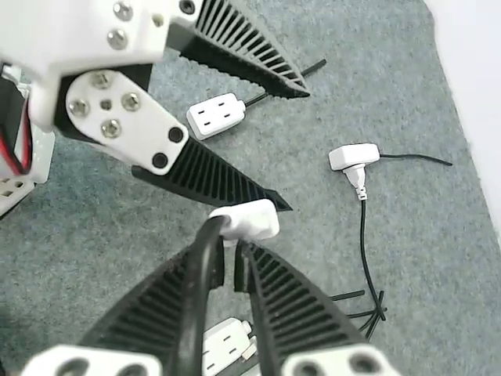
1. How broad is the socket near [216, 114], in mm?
I'd say 32 millimeters.
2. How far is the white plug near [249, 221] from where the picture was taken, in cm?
It's 11.9 centimeters away.
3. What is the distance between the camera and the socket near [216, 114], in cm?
About 32.8 centimeters from the camera.
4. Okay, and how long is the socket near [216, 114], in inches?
Best guess, 2.3 inches.
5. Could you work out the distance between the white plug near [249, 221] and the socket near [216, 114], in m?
Approximately 0.227 meters.
